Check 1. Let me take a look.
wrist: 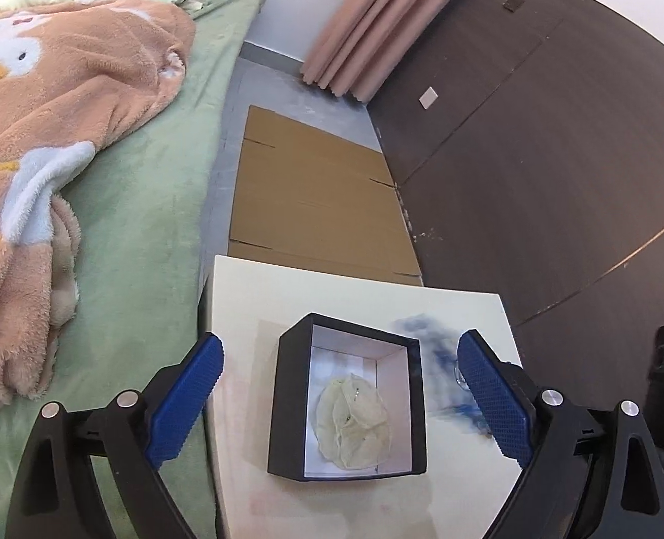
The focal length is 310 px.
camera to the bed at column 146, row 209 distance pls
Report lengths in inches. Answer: about 9.8 inches
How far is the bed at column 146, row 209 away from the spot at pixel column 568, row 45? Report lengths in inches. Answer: about 47.9 inches
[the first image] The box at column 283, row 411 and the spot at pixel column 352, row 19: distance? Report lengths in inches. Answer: about 59.0 inches
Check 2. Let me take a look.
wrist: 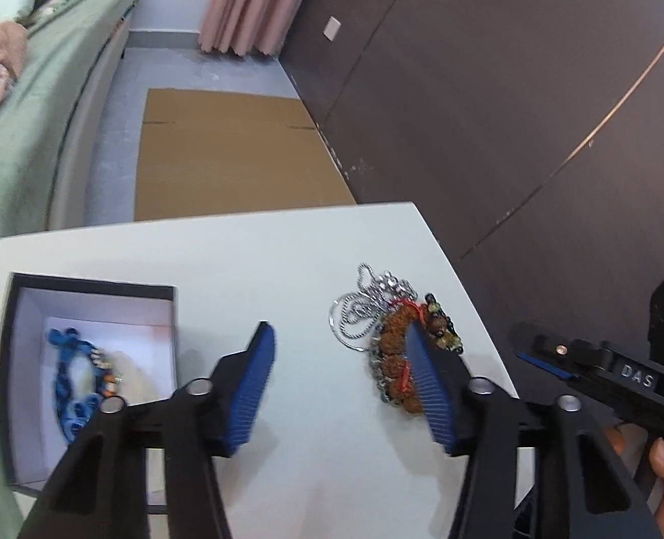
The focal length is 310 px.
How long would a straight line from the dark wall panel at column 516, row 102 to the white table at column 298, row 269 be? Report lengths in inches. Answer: about 24.4 inches
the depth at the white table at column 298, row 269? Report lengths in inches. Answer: about 10.3 inches
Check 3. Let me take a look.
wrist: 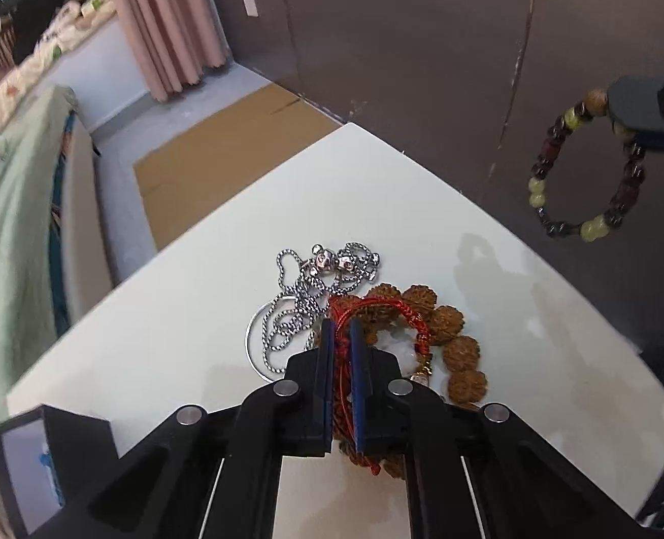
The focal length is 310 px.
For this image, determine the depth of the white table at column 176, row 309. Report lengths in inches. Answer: about 7.5 inches
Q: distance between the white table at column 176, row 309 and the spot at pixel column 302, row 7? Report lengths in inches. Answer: about 35.9 inches
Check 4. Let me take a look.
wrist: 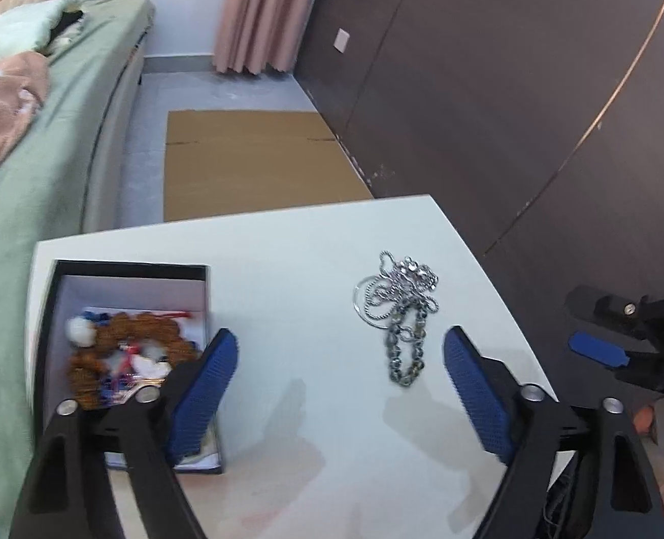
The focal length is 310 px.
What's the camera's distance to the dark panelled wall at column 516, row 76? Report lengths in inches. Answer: about 20.2 inches
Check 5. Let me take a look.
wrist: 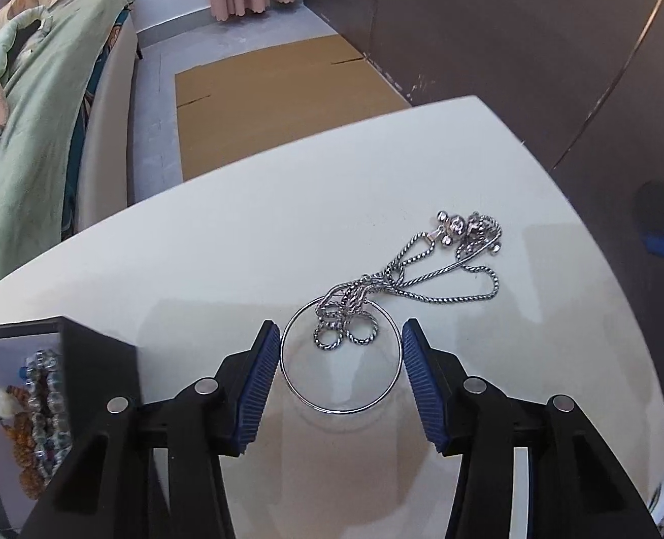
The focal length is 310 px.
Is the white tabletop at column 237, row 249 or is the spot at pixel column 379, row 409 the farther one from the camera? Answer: the white tabletop at column 237, row 249
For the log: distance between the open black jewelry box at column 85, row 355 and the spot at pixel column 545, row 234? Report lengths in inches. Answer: about 9.9 inches
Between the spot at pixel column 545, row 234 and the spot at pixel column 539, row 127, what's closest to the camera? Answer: the spot at pixel column 545, row 234
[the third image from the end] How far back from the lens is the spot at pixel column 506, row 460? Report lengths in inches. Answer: about 2.0 inches
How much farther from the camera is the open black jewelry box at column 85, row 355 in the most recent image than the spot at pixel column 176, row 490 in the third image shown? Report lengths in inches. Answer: 1.8 inches
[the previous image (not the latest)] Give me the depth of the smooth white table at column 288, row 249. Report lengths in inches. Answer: about 10.8 inches
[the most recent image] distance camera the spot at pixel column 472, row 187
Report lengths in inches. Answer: about 7.0 inches
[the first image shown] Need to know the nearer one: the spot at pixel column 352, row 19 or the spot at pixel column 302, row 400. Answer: the spot at pixel column 302, row 400
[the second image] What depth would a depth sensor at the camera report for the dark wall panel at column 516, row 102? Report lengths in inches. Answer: about 20.5 inches
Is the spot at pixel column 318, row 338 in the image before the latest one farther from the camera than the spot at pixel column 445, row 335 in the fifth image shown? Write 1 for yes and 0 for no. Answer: 1
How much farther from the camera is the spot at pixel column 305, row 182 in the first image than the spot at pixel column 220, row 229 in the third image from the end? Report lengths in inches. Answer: 33.8 inches
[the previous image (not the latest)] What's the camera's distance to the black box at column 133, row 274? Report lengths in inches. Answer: about 6.4 inches
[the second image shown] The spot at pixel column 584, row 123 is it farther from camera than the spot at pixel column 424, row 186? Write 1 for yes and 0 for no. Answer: 0
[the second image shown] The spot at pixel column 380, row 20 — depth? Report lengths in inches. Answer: about 31.1 inches
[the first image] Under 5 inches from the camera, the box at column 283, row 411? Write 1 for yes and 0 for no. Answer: 0
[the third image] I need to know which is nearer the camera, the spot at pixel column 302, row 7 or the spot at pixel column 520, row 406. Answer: the spot at pixel column 520, row 406
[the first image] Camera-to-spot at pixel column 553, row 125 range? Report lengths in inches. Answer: about 27.3 inches
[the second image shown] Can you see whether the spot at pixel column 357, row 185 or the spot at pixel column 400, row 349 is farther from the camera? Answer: the spot at pixel column 357, row 185
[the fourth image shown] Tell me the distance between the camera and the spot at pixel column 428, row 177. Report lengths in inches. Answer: about 33.0 inches
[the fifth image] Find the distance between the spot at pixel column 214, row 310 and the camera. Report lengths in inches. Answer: about 5.8 inches
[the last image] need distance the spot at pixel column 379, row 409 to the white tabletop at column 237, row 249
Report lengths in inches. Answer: about 4.2 inches
